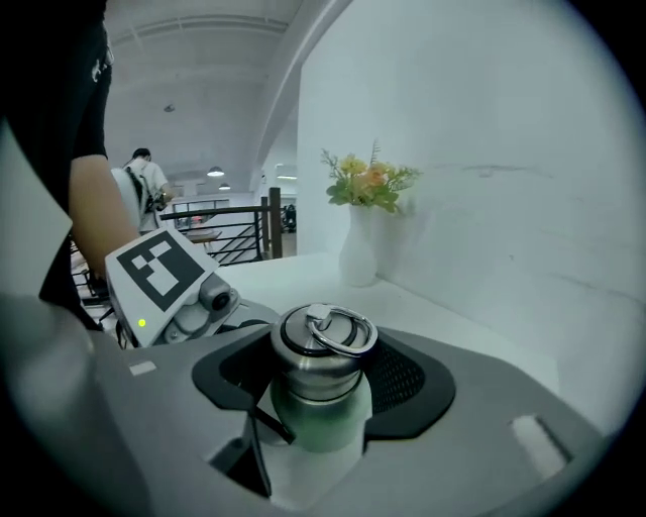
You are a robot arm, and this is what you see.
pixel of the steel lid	column 318, row 352
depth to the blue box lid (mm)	Not found
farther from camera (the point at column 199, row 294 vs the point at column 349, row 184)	point at column 349, row 184
